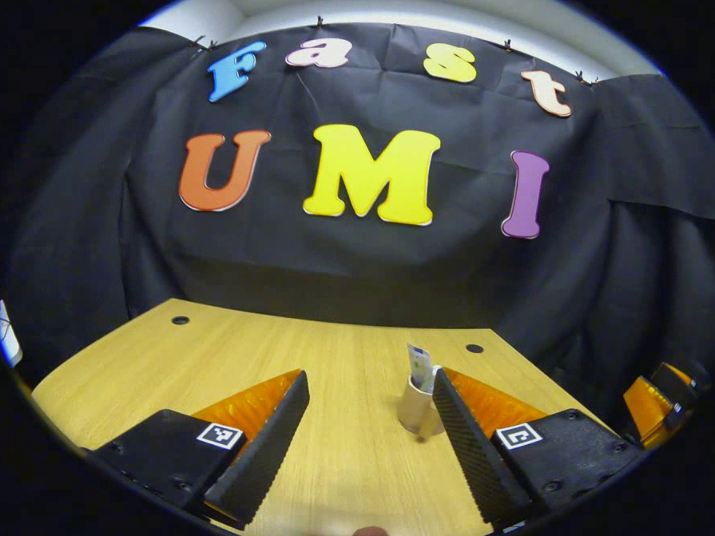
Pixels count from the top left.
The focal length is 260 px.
(1) does the point at (534, 172) exceed 30 cm in distance from the camera
Return a boolean.
Solution: true
(2) Estimate the camera's range to the point at (334, 306). I need it in cm.
Solution: ~57.0 cm
(3) What is the depth value of the point at (244, 187)? I need it in cm.
Solution: ~49.7 cm
(4) Roughly how far is the point at (185, 156) from the point at (182, 251) in the actual scene? I need it in cm.
Solution: ~26.2 cm
(5) dist the point at (222, 103) to the point at (334, 306)? I need it in cm.
Solution: ~63.5 cm
(6) The point at (182, 251) — depth? I need it in cm.
Solution: ~51.7 cm
(7) Tell me the distance from the viewpoint to the point at (222, 103). I need it in cm.
Solution: ~42.9 cm
